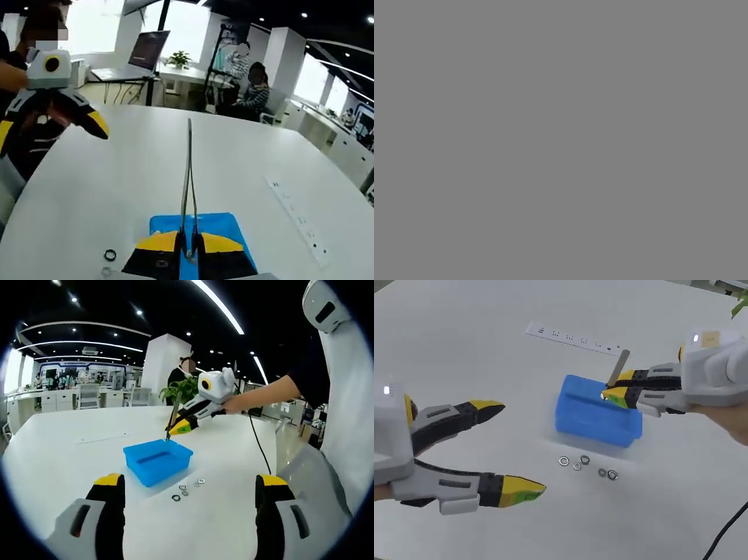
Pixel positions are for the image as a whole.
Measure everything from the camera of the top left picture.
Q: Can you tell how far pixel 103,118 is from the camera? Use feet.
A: Estimated at 1.8 ft.
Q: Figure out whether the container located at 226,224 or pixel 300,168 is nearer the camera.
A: The container located at 226,224, I think.
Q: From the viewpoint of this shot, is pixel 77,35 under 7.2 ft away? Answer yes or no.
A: no
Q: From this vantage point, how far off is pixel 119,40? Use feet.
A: It's about 11.9 ft away.
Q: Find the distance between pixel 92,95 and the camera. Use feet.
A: Around 10.1 ft.
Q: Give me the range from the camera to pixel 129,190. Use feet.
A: It's roughly 1.0 ft from the lens.
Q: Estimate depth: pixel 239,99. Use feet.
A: Close to 7.5 ft.
